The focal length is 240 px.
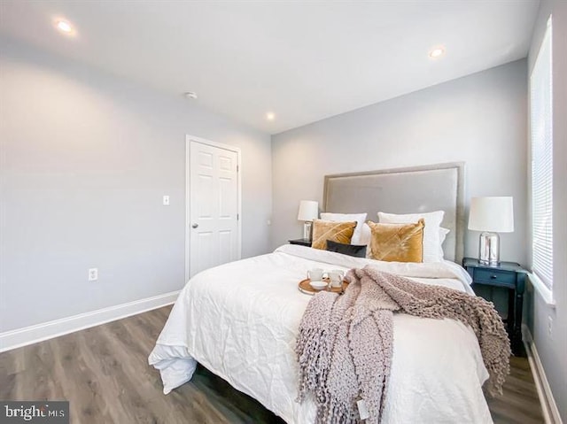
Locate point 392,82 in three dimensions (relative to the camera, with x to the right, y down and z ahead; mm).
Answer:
(1197, -1415, 2674)

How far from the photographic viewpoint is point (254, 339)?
1255mm

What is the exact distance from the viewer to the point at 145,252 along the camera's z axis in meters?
2.86

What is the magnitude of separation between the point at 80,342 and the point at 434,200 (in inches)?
143

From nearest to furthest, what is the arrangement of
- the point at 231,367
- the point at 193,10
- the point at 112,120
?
the point at 231,367, the point at 193,10, the point at 112,120

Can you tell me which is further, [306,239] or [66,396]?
[306,239]

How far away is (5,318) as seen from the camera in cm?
204

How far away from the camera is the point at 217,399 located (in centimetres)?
152

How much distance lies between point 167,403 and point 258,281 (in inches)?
35.2

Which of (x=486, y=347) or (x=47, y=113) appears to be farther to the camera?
(x=47, y=113)

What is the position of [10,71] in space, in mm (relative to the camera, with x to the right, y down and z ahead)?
(-2285, -1178, 2043)

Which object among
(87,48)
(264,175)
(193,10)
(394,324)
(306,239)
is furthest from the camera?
(264,175)

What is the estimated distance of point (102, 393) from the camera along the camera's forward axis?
1547mm

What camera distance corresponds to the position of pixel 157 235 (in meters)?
2.96

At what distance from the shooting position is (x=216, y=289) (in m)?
1.53

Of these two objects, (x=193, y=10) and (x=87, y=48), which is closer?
(x=193, y=10)

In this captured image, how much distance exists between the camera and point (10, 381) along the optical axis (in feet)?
5.42

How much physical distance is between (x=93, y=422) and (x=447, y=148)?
3605 mm

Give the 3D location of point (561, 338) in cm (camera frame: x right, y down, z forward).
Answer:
(143, 65, 126)

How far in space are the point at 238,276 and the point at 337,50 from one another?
6.82ft

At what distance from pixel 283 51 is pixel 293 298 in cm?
208

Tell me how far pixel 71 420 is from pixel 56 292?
4.58 feet

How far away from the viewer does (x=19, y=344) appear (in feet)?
6.81
